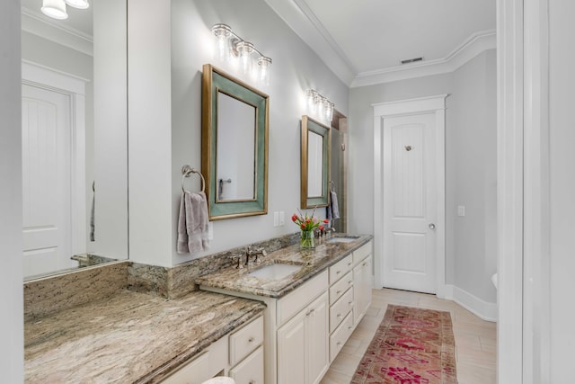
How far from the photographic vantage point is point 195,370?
3.51 ft

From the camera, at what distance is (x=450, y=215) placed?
378cm

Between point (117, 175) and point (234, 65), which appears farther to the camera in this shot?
point (234, 65)

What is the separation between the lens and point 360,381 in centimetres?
217

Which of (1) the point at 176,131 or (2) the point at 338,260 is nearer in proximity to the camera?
(1) the point at 176,131

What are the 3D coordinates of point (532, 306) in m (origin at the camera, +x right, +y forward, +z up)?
(0.42, 0.53, -0.20)

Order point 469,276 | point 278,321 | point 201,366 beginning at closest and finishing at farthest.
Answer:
point 201,366
point 278,321
point 469,276

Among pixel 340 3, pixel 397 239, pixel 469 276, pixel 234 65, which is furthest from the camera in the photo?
pixel 397 239

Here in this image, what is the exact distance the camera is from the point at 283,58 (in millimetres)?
2607

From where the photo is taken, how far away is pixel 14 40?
420 millimetres

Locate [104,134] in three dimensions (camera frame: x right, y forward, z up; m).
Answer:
(-0.98, 1.65, 0.31)

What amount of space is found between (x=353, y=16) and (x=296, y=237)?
82.0 inches

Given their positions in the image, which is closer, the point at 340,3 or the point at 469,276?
the point at 340,3

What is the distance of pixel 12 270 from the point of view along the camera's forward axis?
1.32 feet

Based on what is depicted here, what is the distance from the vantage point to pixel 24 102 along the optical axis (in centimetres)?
122

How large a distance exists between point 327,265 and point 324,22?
2.25m

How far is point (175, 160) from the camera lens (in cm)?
157

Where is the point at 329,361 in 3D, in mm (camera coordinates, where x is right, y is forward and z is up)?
(293, 2152, -1191)

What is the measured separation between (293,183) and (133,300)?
5.38ft

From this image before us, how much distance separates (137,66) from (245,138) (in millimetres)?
760

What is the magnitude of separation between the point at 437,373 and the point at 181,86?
102 inches

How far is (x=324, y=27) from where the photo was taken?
2.97 m

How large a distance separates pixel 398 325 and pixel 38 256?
9.81ft
